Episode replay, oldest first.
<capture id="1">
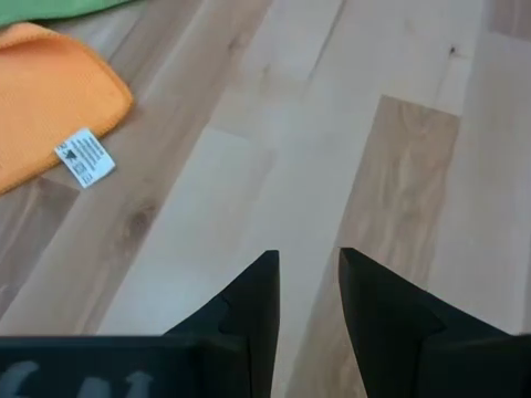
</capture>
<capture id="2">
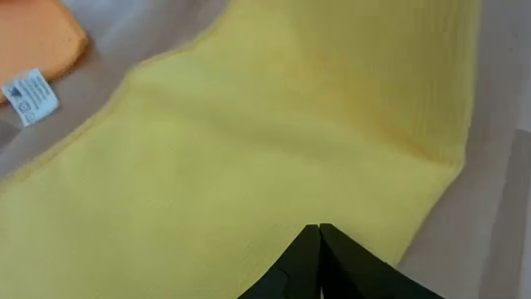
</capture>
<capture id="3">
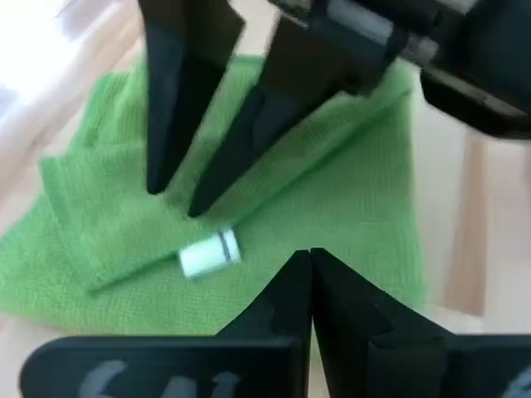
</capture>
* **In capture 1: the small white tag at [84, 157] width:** 2.0 centimeters
